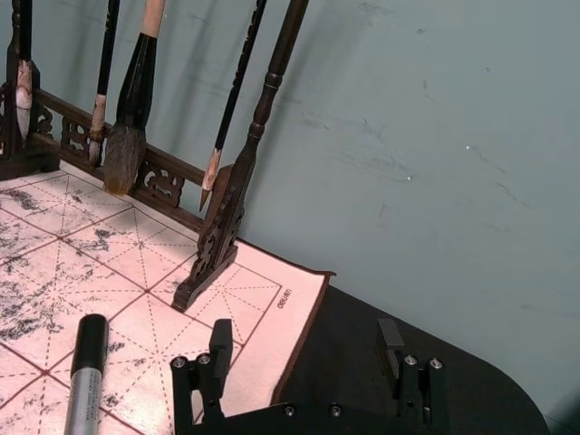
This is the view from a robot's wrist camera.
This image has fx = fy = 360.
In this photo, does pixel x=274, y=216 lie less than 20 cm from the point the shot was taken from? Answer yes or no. No
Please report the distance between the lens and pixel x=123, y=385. 23.9 cm.
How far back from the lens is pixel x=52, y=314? Looks like 26.6 cm.
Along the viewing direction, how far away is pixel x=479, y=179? Approximately 35.8 cm.
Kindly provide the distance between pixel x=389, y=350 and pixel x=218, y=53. Roughly 35.8 cm in a straight line.
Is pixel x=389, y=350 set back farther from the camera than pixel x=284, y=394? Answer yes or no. No
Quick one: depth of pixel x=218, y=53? 39.0 cm, roughly.
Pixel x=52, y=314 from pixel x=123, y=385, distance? About 8.3 cm.
